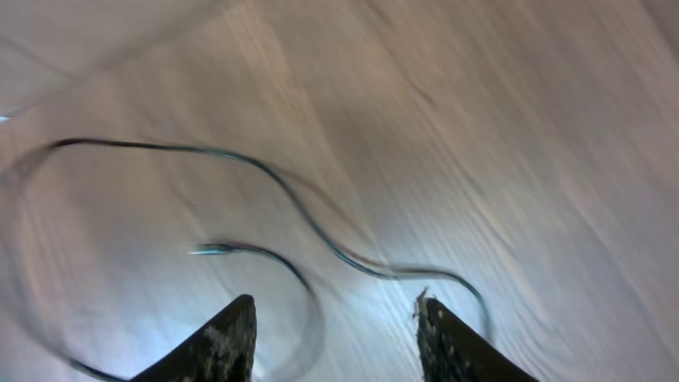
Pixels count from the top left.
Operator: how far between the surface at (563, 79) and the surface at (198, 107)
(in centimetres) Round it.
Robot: 41 cm
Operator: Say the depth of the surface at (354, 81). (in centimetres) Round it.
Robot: 38 cm
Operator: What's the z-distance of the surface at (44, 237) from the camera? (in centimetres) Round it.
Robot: 38 cm
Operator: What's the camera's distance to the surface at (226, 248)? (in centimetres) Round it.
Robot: 37 cm
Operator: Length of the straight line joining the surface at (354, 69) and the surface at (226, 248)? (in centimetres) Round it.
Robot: 24 cm
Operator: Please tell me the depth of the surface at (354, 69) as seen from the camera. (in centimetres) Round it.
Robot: 38 cm
